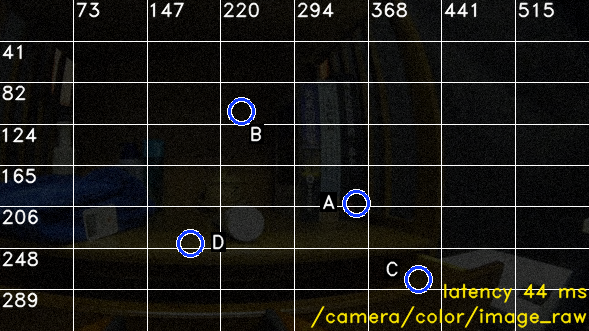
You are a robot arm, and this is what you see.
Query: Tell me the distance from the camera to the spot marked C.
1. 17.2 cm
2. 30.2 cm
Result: 2
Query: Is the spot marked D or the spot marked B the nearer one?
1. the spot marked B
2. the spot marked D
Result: 2
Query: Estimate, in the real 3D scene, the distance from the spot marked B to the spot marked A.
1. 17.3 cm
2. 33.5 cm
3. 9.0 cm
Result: 2
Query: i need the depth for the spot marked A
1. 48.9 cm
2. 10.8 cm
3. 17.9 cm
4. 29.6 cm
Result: 1
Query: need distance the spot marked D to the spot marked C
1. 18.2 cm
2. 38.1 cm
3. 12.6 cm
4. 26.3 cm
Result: 4
